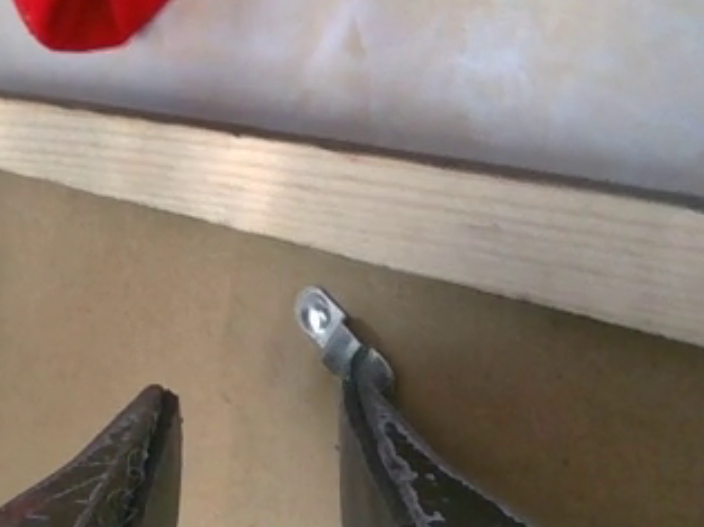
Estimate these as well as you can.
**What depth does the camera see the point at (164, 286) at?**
18.0 centimetres.

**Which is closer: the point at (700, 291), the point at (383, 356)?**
The point at (700, 291).

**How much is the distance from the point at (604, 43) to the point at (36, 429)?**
14.3 centimetres.

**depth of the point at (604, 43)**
13.6 centimetres.

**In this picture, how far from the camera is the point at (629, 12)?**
13.4 centimetres.

